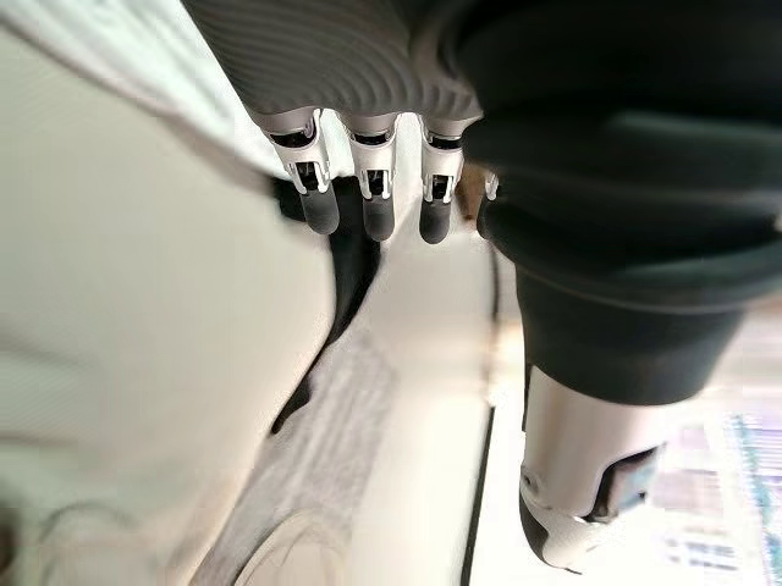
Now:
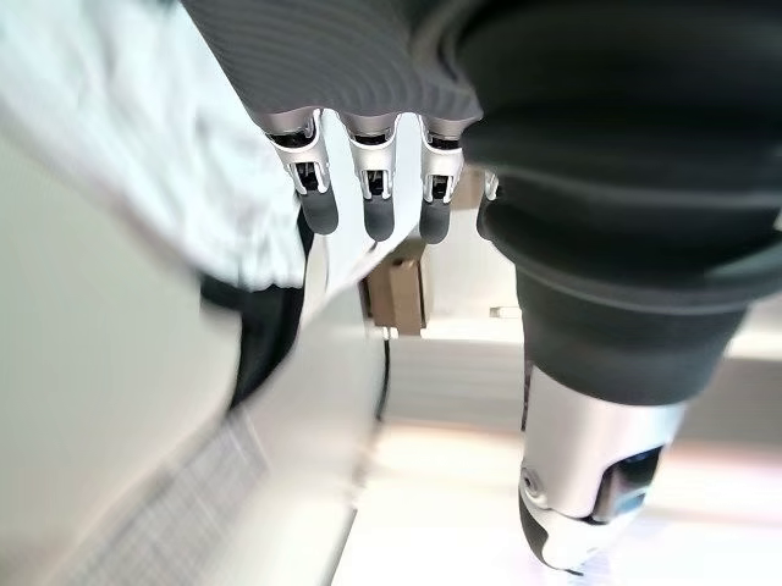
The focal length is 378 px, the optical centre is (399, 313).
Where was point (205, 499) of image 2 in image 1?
[353, 405]
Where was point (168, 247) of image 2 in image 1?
[229, 158]
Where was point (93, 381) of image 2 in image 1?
[207, 299]
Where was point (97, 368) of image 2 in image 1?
[206, 287]
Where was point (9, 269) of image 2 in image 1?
[96, 204]
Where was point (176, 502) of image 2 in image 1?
[330, 408]
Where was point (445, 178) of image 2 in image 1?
on the gripper
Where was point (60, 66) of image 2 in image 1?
out of view
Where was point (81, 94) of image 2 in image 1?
[92, 5]
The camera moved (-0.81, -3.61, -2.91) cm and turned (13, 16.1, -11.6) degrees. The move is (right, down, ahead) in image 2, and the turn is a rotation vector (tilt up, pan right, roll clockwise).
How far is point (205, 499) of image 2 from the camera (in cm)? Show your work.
In image 1: (353, 405)
Lens distortion: small
With the camera's turn undone = (353, 405) rotated by (-13, -16.1, 11.6) degrees = (197, 491)
Parallax in x = 197 - 205 = -8 px, too small to triangulate
Estimated depth ≈ 97.1 cm
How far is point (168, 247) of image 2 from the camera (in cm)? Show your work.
In image 1: (229, 158)
Lens distortion: small
With the camera's turn undone = (229, 158) rotated by (-13, -16.1, 11.6) degrees = (133, 190)
Parallax in y = 190 - 247 = -57 px
Pixels from centre = 190 - 313 = -123 px
Depth = (focal length * move down - pixels from centre * move ahead) / parallax = (378 * (-3.61) - (-123) * (-2.91)) / (-57) = (-1364.58 - 357.93) / (-57) = -1722.51 / (-57) = 30.2 cm
